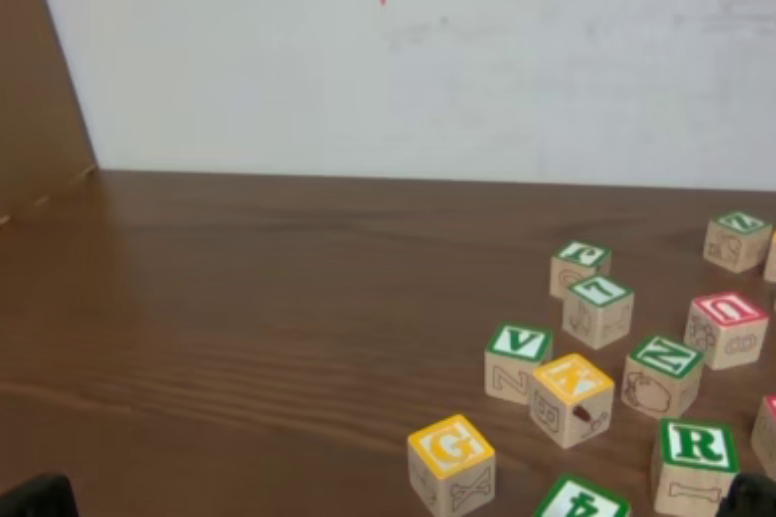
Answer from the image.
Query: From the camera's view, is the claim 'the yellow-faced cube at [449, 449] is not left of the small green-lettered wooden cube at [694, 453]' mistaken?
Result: Yes
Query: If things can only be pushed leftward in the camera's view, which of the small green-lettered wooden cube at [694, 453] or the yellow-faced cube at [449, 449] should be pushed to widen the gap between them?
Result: The yellow-faced cube
